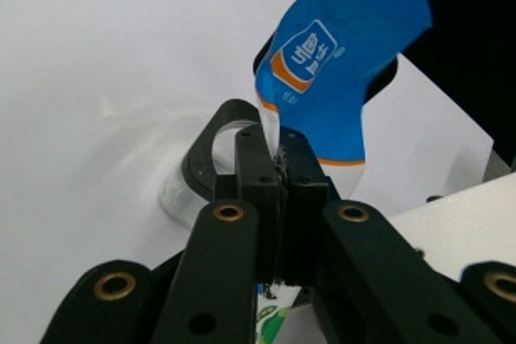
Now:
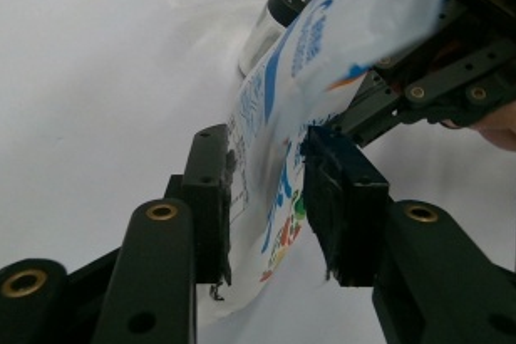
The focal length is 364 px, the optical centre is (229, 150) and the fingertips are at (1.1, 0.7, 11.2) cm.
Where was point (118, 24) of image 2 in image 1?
[37, 135]
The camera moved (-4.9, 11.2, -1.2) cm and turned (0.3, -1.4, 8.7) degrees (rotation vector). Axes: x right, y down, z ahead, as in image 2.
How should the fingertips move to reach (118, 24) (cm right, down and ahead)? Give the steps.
In image 1: (37, 135)
Lens distortion: small
Without the rotation = (37, 135) rotated by (-0.3, 1.4, -8.7) degrees = (48, 165)
Parallax in y = 165 - 24 = 141 px
Pixels from centre = 165 - 150 = 15 px
Depth = (focal length · move down - pixels from centre · move ahead) / parallax = (364 · 11.2 - 15 · (-1.2)) / 141 = (4076.8 - (-18)) / 141 = 4094.8 / 141 = 29.0 cm
Right of the camera = (x - centre x) · depth / focal length = (118 - 229) · 29.0 / 364 = -8.8 cm
Down from the camera = (y - centre y) · depth / focal length = (24 - 150) · 29.0 / 364 = -10.0 cm
From the fingertips = (right, down, depth) - fingertips = (-8.8, -10.0, 29.0) - (1.1, 0.7, 11.2) = (-9.9, -10.7, 17.8) cm
Between the fingers? no
